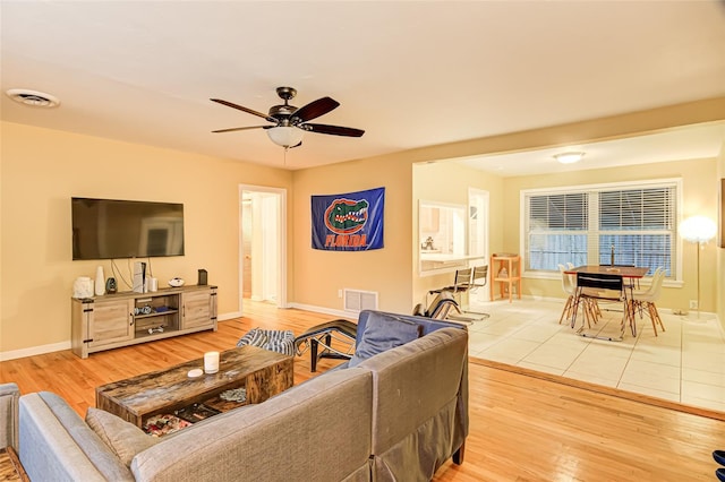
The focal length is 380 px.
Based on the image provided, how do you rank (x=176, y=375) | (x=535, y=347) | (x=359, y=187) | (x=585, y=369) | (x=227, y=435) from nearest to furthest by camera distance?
(x=227, y=435) < (x=176, y=375) < (x=585, y=369) < (x=535, y=347) < (x=359, y=187)

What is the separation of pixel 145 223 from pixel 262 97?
8.81ft

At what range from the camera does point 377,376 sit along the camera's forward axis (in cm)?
154

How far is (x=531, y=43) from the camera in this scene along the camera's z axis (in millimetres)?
2330

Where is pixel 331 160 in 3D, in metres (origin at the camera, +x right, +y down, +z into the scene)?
(-0.48, -1.25, 5.82)

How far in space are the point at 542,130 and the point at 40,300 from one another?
5788 mm

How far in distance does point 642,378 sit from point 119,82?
5.13 meters

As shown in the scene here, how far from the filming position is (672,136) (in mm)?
4723

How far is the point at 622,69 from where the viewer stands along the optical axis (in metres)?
2.68

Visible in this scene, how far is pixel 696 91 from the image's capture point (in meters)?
3.04

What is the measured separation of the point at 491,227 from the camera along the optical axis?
7.68 metres

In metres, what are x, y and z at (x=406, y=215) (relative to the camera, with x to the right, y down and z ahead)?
(0.61, -0.36, 5.27)

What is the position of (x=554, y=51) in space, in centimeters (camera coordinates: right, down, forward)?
(124, -123, 243)

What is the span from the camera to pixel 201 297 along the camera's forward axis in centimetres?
502

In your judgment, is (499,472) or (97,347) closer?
(499,472)

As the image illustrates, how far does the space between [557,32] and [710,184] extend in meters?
5.97

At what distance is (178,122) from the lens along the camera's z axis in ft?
12.7

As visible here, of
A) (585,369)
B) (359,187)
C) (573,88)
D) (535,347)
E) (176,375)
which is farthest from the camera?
(359,187)

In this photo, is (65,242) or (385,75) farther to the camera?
(65,242)

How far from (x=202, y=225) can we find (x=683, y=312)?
25.5 ft

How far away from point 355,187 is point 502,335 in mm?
2997

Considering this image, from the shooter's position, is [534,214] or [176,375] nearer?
[176,375]

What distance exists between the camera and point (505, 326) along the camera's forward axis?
213 inches
